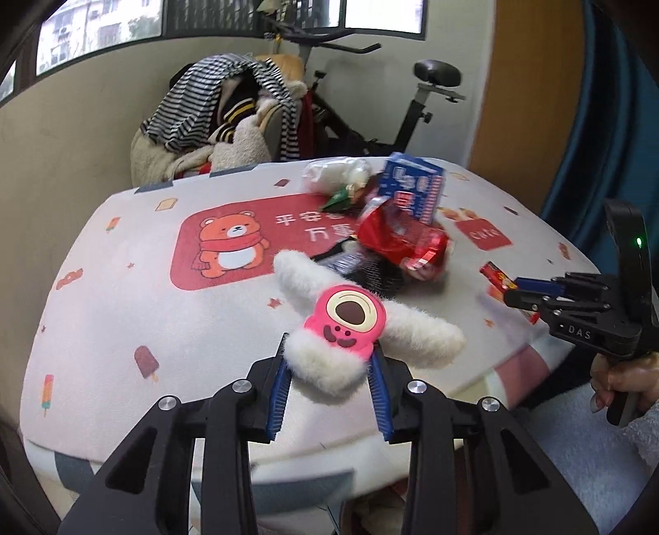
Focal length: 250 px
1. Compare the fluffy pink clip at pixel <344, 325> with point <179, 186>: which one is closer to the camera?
The fluffy pink clip at pixel <344, 325>.
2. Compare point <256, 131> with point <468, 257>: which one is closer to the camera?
Point <468, 257>.
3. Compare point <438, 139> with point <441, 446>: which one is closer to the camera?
Point <441, 446>.
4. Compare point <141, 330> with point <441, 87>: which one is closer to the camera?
Point <141, 330>.
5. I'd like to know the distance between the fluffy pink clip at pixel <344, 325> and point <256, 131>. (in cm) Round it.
65 centimeters.
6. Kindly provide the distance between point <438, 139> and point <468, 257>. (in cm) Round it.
109 centimeters.
